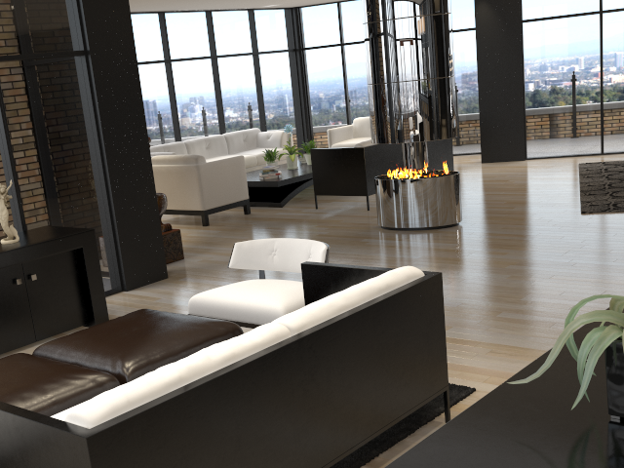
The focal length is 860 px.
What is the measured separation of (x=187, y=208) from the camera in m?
10.5

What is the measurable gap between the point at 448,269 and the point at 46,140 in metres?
3.42

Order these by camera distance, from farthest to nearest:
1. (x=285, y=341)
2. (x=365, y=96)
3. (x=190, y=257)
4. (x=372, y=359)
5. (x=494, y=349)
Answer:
(x=365, y=96)
(x=190, y=257)
(x=494, y=349)
(x=372, y=359)
(x=285, y=341)

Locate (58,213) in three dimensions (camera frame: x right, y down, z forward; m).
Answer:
(-2.07, -0.17, 7.00)

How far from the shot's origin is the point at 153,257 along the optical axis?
25.2ft

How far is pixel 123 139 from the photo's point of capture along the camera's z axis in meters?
7.37

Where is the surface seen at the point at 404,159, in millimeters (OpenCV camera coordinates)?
(939, -756, 8935)

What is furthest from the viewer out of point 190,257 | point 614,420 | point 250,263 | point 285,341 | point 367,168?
point 367,168

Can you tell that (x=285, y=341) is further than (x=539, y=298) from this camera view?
No

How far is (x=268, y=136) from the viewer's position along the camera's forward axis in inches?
549

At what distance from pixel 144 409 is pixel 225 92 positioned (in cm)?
1177

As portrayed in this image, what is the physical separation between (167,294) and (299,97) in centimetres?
877

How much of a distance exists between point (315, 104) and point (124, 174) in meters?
8.46

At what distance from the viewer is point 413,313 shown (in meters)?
3.82

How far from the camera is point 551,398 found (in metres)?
1.64

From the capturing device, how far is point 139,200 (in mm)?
7525

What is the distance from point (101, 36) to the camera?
716 centimetres

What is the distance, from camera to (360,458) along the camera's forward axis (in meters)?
3.79

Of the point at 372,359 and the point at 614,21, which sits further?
the point at 614,21

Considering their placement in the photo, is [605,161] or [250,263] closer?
[250,263]

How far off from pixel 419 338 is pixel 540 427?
236cm

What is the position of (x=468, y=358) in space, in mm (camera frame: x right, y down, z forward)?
(907, 723, 4996)

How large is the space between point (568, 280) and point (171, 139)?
8.04 metres
